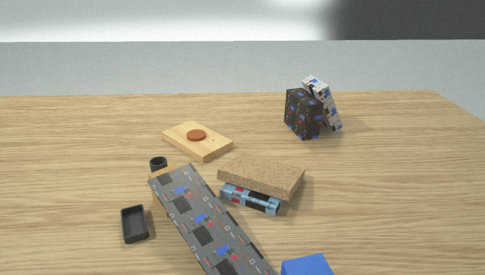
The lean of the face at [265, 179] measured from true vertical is 77°.
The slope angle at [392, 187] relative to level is 0°.
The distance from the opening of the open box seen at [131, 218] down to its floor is 11 mm.
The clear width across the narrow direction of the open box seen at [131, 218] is 31 mm.
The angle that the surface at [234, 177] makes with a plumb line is 14°.
